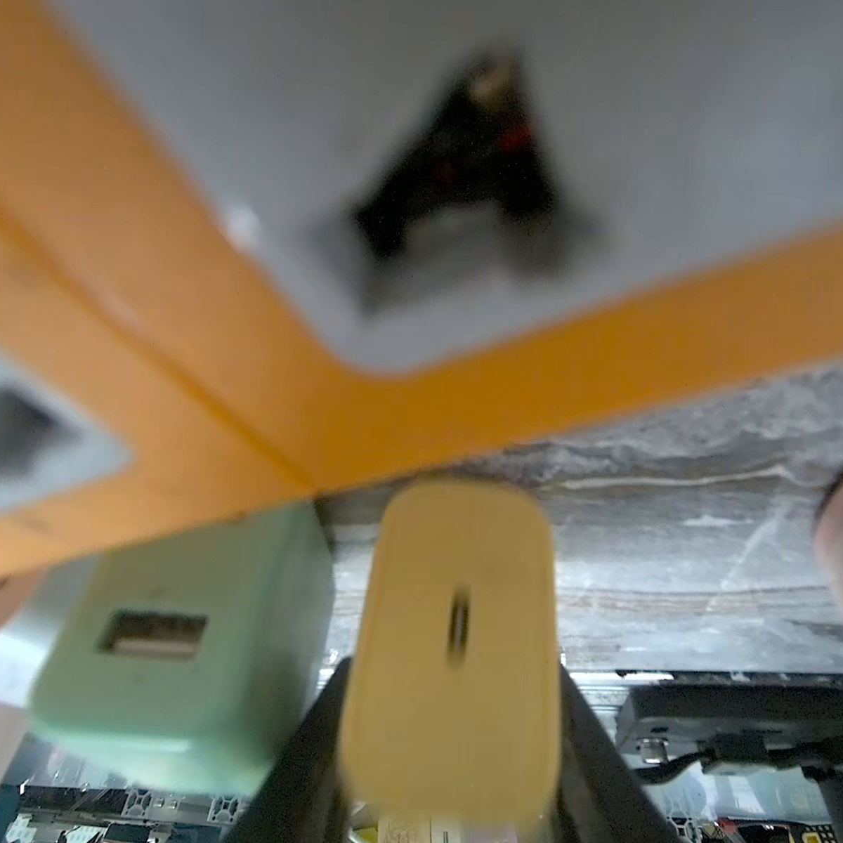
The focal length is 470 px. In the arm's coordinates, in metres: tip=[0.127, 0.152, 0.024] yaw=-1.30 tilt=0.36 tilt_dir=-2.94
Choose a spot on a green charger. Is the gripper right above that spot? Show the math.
Green charger: pixel (173, 692)
Where the gripper would land: (463, 577)
Offset right in the image ≈ -0.035 m
Offset up in the image ≈ 0.039 m (measured in the arm's xy plane; from this camera angle, the point appears below the landing spot)
Image right, in the arm's axes = (cos(yaw), sin(yaw)) = (cos(-1.30), sin(-1.30)) = (0.267, -0.964)
Image up, in the arm's axes = (-sin(yaw), cos(yaw)) = (0.964, 0.267)
Move = offset right · image right + offset up · image up = -0.035 · (0.267, -0.964) + 0.039 · (0.964, 0.267) = (0.028, 0.044) m
Goal = tip + move = (0.127, 0.152) + (0.028, 0.044) = (0.155, 0.196) m
Distance to move = √(0.028² + 0.044²) = 0.052 m
Lined up (within 0.02 m)? 0.052 ≥ 0.02, so no
